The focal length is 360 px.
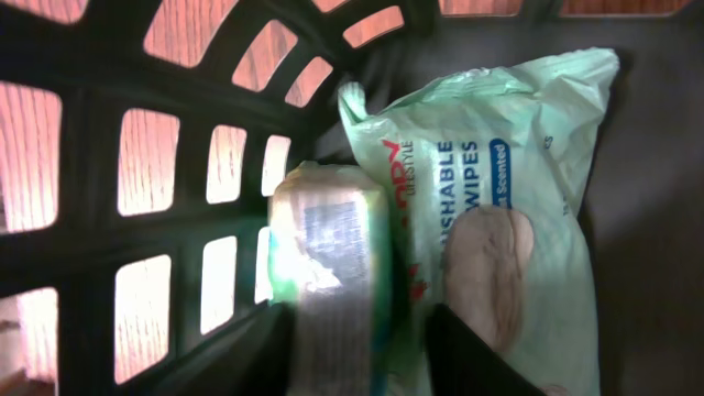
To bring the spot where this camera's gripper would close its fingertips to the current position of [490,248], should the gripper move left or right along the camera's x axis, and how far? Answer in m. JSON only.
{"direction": "right", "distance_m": 0.035}

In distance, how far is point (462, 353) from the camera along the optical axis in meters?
0.067

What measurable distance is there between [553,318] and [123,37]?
0.371 ft

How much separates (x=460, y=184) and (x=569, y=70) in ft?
0.148

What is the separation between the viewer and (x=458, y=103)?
3.76 inches

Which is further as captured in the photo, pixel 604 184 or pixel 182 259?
pixel 604 184

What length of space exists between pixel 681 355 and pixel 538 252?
0.066 m

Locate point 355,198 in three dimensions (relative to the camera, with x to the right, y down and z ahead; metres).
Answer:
(0.000, 0.000, 0.082)

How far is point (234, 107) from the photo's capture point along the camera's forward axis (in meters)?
0.084

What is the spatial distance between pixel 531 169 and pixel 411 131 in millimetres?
31

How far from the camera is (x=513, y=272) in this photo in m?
0.091

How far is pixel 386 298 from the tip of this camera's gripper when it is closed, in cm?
1.9

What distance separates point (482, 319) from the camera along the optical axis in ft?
0.301

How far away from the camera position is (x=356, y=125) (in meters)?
0.096

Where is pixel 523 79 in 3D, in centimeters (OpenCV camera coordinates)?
(4.6, -3.2, 9.7)

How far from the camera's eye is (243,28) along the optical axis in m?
0.074

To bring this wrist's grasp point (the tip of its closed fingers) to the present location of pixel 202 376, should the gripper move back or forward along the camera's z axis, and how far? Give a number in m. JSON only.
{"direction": "back", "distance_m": 0.033}

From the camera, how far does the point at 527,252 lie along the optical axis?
90 millimetres

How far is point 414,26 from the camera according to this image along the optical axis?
10.1cm

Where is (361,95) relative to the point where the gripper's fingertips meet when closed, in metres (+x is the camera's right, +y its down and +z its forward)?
(0.003, -0.063, 0.007)

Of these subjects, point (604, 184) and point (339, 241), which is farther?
point (604, 184)

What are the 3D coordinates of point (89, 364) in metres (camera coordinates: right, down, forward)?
(-0.049, 0.031, 0.065)

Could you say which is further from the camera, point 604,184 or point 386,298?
point 604,184

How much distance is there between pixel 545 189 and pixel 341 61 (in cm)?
6.5
